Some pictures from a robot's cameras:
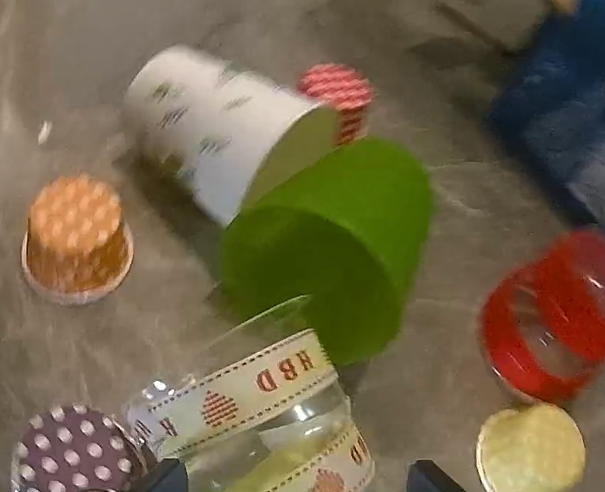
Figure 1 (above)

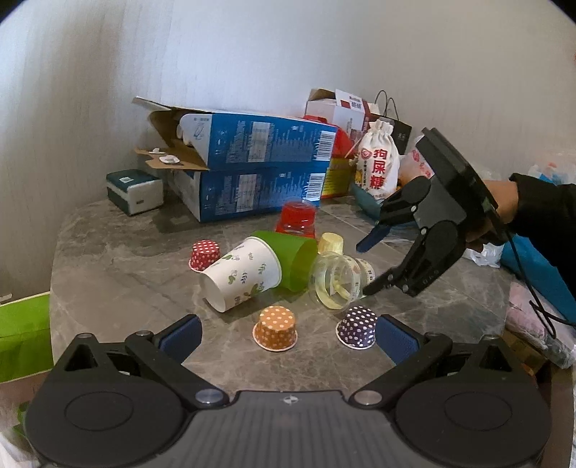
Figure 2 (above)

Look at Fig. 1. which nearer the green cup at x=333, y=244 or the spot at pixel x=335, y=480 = the spot at pixel x=335, y=480
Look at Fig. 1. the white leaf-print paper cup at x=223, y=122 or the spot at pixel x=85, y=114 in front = the white leaf-print paper cup at x=223, y=122
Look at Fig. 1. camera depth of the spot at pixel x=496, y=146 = 367mm
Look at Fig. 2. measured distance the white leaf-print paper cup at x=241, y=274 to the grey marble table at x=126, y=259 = 200mm
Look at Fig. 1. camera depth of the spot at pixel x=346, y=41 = 383mm
